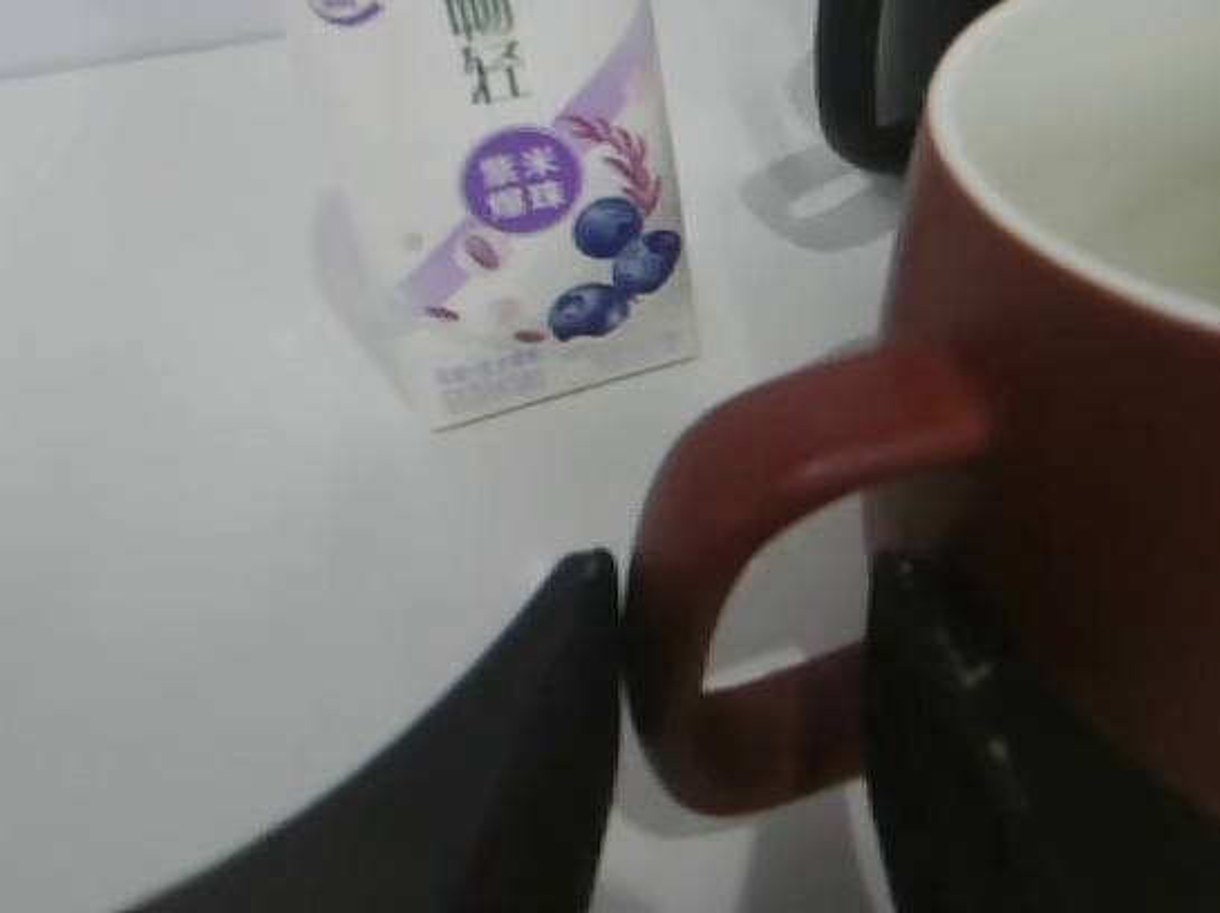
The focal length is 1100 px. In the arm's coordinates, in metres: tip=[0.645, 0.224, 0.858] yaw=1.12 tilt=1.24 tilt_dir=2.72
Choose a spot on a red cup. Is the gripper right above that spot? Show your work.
Red cup: pixel (1165, 466)
Going straight down, the gripper lands at: (737, 627)
Offset right in the picture ≈ 0.037 m
Offset up in the picture ≈ -0.009 m (as if seen from straight overhead; perspective puts the point's pixel above the landing spot)
Picture right, in the arm's axes = (cos(yaw), sin(yaw)) = (cos(1.12), sin(1.12)) = (0.436, 0.900)
Picture up, in the arm's axes = (-sin(yaw), cos(yaw)) = (-0.900, 0.436)
Move = offset right * picture right + offset up * picture up = 0.037 * (0.436, 0.900) + (-0.009) * (-0.900, 0.436) = (0.024, 0.029) m
New position = tip + move = (0.645, 0.224) + (0.024, 0.029) = (0.669, 0.253) m
Length of the move = sqrt(0.024^2 + 0.029^2) = 0.038 m
Lined up (within 0.02 m)? 0.038 >= 0.02, so no
